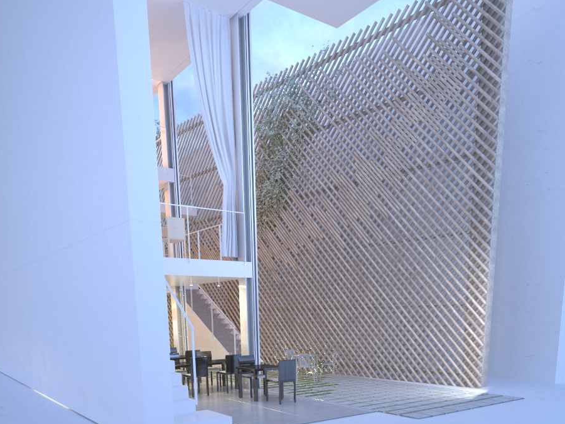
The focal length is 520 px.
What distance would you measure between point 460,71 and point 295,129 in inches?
101

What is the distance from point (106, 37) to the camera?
354 cm

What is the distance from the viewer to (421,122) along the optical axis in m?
6.68

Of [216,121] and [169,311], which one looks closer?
[216,121]

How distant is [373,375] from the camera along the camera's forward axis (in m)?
6.76

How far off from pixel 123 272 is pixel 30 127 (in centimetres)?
248

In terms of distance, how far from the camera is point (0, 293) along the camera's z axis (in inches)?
290

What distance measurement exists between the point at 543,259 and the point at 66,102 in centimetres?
509

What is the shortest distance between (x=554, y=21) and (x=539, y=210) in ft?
6.21

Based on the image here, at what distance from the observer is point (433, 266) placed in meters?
6.15

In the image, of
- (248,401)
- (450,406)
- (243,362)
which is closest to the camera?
(450,406)

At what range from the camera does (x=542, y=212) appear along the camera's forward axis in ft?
20.9

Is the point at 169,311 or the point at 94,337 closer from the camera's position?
the point at 94,337

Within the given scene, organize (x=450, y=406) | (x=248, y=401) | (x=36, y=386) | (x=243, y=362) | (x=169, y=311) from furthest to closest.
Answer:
(x=169, y=311) → (x=36, y=386) → (x=243, y=362) → (x=248, y=401) → (x=450, y=406)

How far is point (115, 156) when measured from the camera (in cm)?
343

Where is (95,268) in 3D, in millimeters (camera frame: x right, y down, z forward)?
(-1318, 379, 3808)

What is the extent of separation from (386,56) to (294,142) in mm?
1609

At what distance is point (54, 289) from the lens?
4.82m

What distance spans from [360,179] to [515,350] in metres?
2.89

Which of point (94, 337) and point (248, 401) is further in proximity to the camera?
point (248, 401)

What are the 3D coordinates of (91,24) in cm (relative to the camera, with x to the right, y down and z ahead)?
(-112, -101, 374)

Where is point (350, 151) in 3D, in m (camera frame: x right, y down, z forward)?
(0.86, -0.70, 7.35)

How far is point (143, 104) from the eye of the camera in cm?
343
